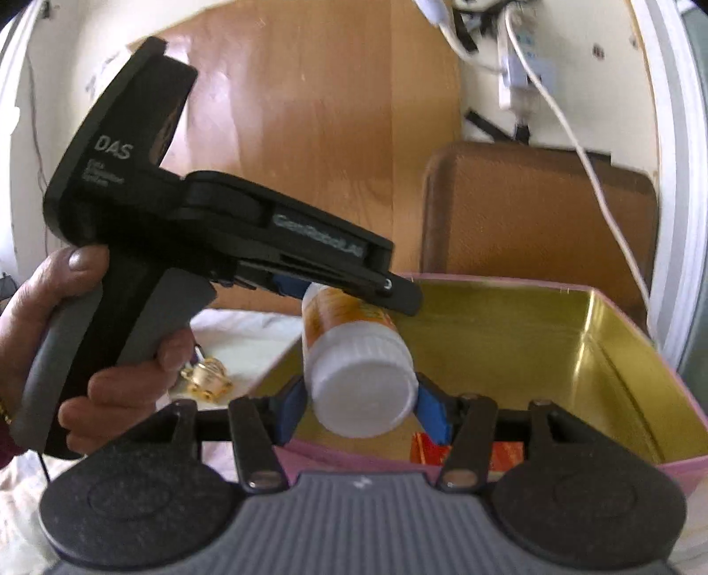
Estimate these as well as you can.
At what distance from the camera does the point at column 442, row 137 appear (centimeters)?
37.2 centimeters.
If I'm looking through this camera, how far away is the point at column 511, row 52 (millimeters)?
284 millimeters.
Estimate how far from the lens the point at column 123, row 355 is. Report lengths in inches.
4.1 inches.
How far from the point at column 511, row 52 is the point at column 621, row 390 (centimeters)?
40.5 centimeters.
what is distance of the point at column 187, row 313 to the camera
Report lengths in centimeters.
12.2 centimeters.
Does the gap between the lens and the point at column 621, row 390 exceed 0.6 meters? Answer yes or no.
No.
